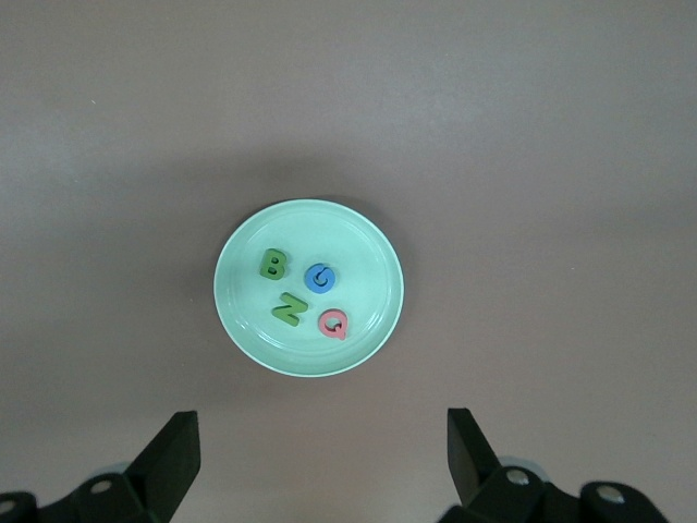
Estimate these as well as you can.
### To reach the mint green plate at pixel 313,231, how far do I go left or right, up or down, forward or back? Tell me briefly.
Shift 2.6 cm left, 6.0 cm up and 28.9 cm forward.

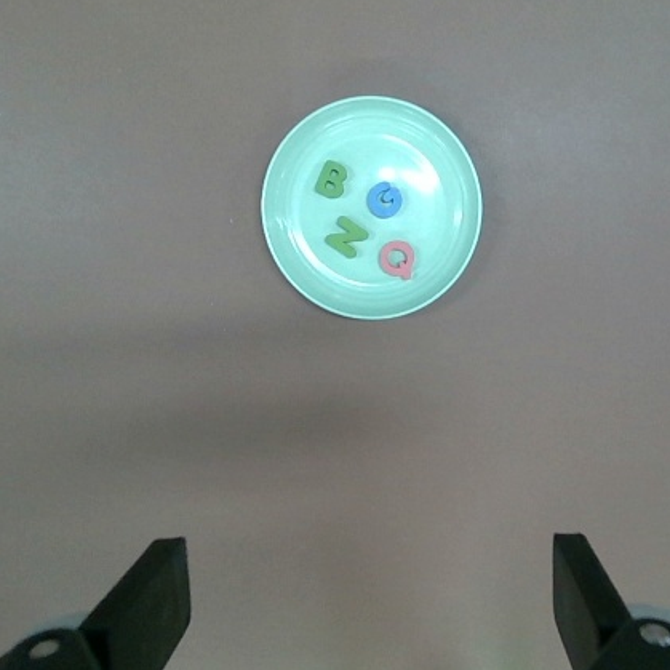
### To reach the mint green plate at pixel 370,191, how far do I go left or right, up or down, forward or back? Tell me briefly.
Shift 2.3 cm left, 13.1 cm up and 42.5 cm forward.

